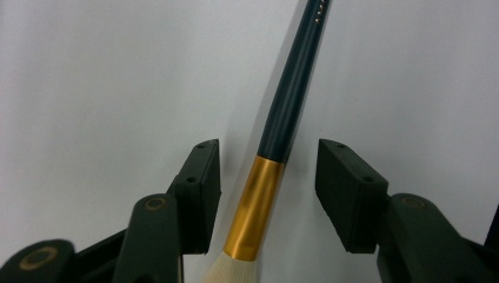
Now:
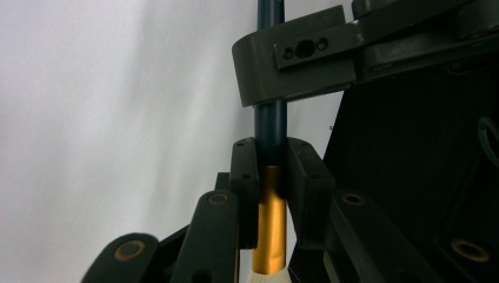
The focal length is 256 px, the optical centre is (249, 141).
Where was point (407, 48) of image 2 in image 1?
moved
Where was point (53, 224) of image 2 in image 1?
[145, 121]
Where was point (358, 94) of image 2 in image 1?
out of view
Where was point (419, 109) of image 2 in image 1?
out of view
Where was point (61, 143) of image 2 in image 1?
[158, 13]
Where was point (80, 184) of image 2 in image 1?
[176, 69]
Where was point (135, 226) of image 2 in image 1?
[241, 135]
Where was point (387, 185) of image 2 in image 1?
out of view
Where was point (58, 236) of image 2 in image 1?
[149, 137]
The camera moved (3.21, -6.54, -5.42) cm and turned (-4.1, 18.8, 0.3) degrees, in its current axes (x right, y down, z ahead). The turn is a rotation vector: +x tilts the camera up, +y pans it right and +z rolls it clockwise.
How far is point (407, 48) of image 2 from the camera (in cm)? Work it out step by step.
Same point in image 1: it moved, so can't triangulate
Depth ~ 6.9 cm
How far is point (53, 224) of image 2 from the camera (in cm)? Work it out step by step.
Same point in image 1: (145, 121)
Lens distortion: small
With the camera's turn undone = (145, 121) rotated by (4.1, -18.8, -0.3) degrees = (25, 96)
Parallax in y = 96 - 224 = -128 px
Pixels from centre = 96 - 141 = -45 px
Depth = (focal length * move down - pixels from centre * move ahead) / parallax = (256 * (-6.54) - (-45) * (-5.42)) / (-128) = (-1674.24 - 243.9) / (-128) = -1918.14 / (-128) = 15.0 cm
